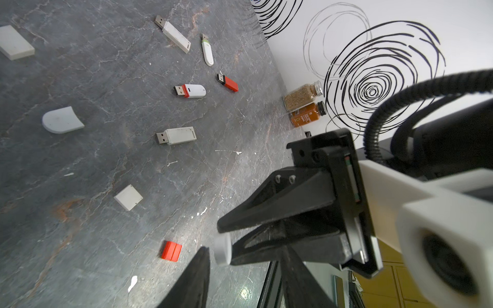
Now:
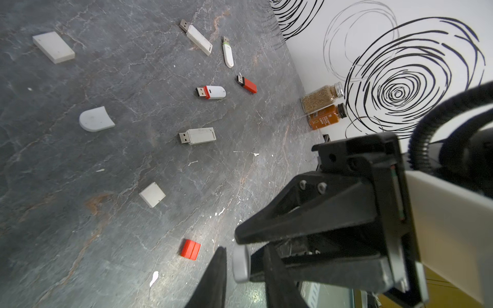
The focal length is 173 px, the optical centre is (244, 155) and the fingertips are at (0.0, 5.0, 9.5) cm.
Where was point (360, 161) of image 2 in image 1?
[321, 154]
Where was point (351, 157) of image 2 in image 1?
[314, 151]
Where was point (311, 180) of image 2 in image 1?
[285, 174]
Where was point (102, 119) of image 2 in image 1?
[70, 120]
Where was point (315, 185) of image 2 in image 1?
[287, 178]
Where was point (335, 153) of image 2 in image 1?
[304, 148]
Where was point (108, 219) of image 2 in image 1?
[79, 226]
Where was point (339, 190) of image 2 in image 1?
[304, 180]
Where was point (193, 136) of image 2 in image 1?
[171, 135]
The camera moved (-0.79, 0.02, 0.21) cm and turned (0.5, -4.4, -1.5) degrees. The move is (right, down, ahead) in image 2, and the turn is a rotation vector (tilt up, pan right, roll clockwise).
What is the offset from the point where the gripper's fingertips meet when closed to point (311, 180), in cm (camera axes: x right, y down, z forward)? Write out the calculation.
In image 1: (285, 174)
Lens distortion: small
Corrected for the turn = (285, 174) rotated by (-0.5, 4.4, 1.5) degrees = (299, 177)
Parallax in x = 299 - 311 = -12 px
Pixels from centre = 299 - 244 = 55 px
Depth = (focal length * move right - pixels from centre * move ahead) / parallax = (173 * (-0.79) - 55 * 0.21) / (-12) = (-136.67 - 11.55) / (-12) = -148.22 / (-12) = 12.4 cm
Right of the camera = (x - centre x) * depth / focal length = (311 - 244) * 12.4 / 173 = 4.8 cm
Down from the camera = (y - centre y) * depth / focal length = (180 - 155) * 12.4 / 173 = 1.8 cm
From the fingertips = (right, down, depth) - fingertips = (4.8, 1.8, 12.4) - (0.0, 5.0, 9.5) = (4.8, -3.2, 2.9) cm
Between the fingers? no
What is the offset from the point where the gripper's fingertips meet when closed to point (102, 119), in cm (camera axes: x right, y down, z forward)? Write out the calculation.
In image 1: (70, 120)
Lens distortion: small
Corrected for the turn = (70, 120) rotated by (-0.5, 4.4, 1.5) degrees = (96, 120)
Parallax in x = 96 - 102 = -6 px, too small to triangulate
Depth: about 15.3 cm
Right of the camera: about -12.6 cm
Down from the camera: about -3.0 cm
From the fingertips = (right, down, depth) - fingertips = (-12.6, -3.0, 15.3) - (0.0, 5.0, 9.5) = (-12.6, -8.0, 5.8) cm
Between the fingers? no
